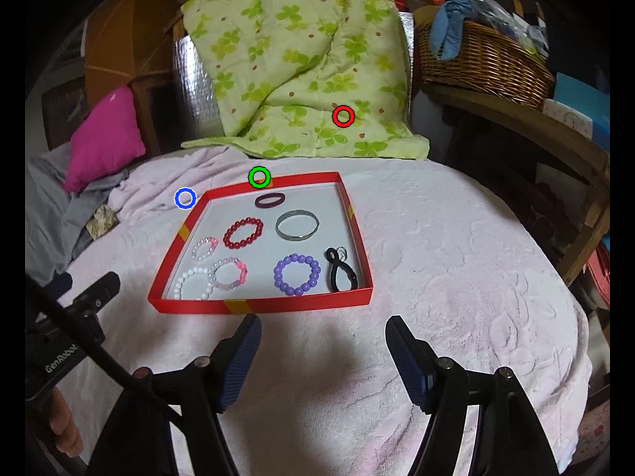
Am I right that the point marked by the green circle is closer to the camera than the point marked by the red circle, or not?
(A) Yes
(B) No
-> A
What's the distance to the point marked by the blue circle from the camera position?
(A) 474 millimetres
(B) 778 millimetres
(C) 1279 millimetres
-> A
